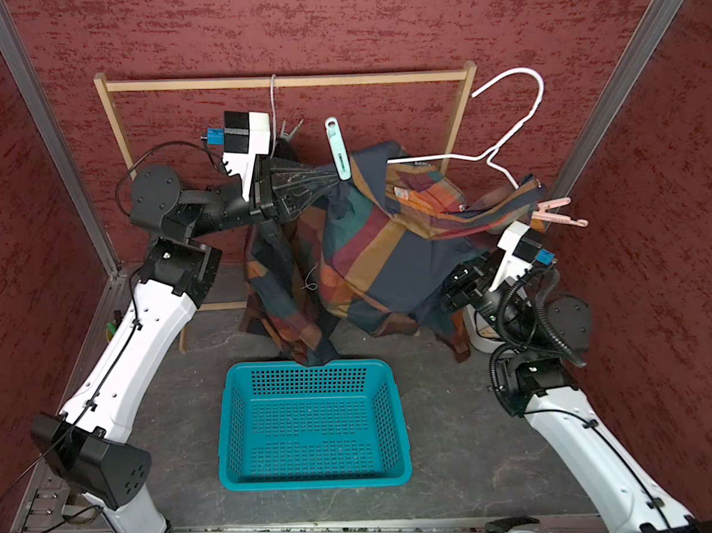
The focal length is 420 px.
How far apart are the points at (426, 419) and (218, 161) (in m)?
0.741
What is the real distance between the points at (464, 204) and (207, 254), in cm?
34.3
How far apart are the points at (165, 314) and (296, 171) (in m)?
0.223
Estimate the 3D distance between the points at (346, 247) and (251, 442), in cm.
54.2
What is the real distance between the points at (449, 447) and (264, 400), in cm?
41.1
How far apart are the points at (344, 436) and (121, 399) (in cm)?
57.4
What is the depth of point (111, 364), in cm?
45.6
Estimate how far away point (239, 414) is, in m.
0.897
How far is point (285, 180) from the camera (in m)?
0.475
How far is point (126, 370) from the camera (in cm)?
46.0
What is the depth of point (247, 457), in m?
0.877
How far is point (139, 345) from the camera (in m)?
0.471
